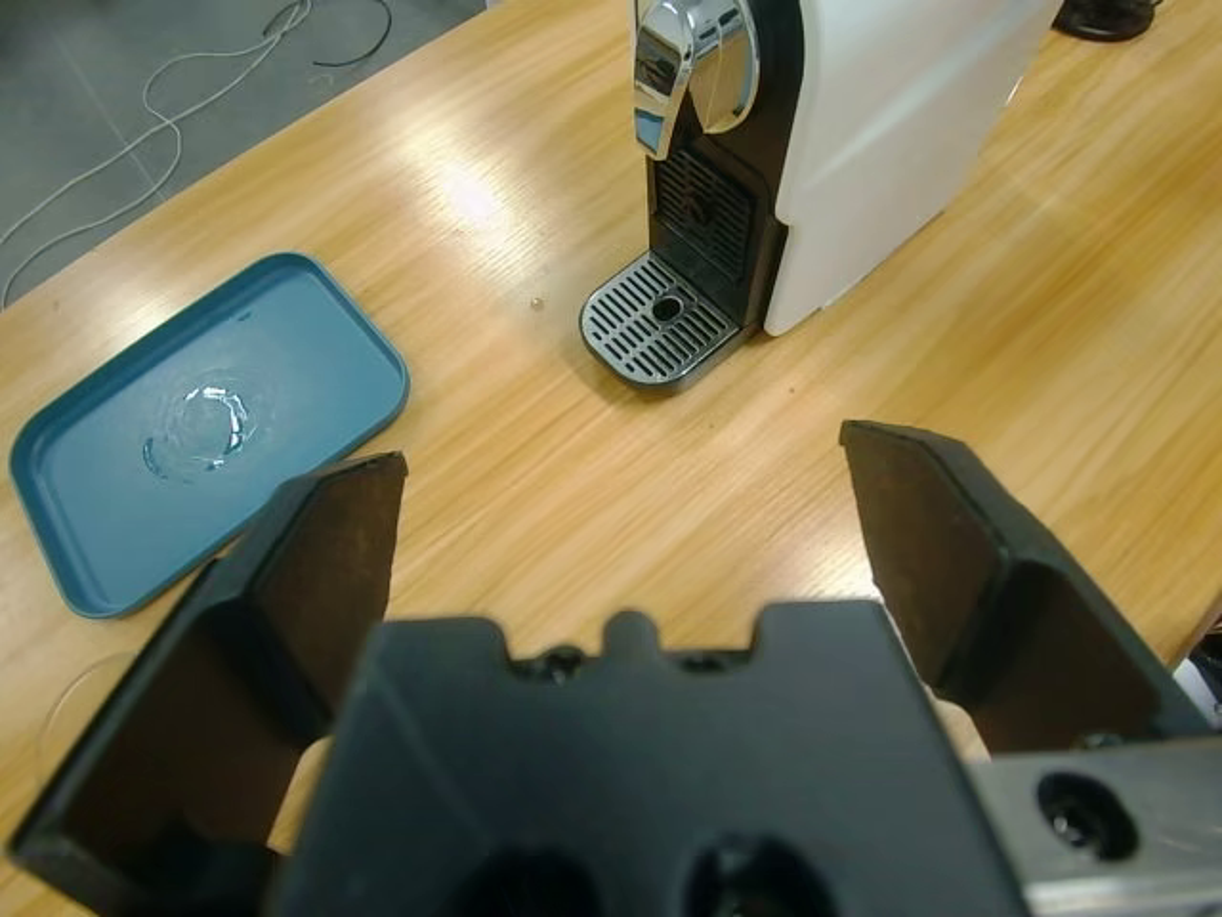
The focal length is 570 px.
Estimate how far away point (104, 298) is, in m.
0.411
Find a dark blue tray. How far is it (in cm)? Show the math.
Pixel: (270, 377)
Edge pixels: (41, 544), (358, 310)
Span in pixels = sqrt((358 - 41)^2 + (544 - 310)^2) = 394 px
Actual span: about 24.1 cm
Distance from the camera = focal length * actual span / span in pixels = 570 * 24.1 / 394 = 34.9 cm
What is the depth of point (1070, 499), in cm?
31.8
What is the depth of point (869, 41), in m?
0.203
